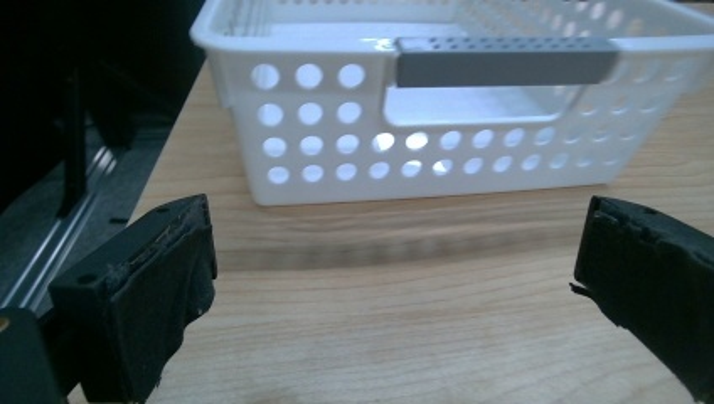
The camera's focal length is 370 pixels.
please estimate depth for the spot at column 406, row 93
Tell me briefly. 10.5in from the camera.
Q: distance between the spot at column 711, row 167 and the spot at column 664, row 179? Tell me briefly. Around 1.6in.
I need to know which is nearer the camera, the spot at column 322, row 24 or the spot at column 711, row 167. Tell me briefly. The spot at column 711, row 167, by the look of it.
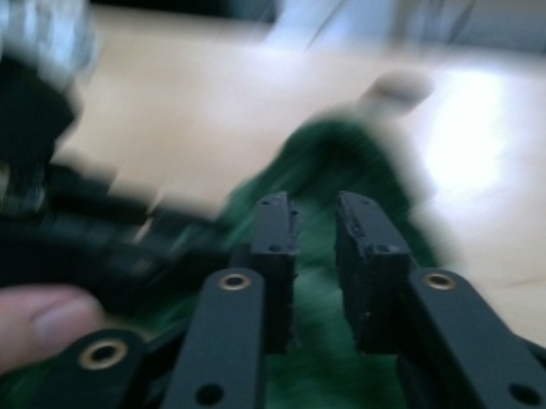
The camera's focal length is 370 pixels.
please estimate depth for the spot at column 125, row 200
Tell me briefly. 7.1in from the camera.
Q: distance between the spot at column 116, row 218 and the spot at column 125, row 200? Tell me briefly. Around 0.4in.
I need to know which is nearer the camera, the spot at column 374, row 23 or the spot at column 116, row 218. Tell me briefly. The spot at column 116, row 218, by the look of it.
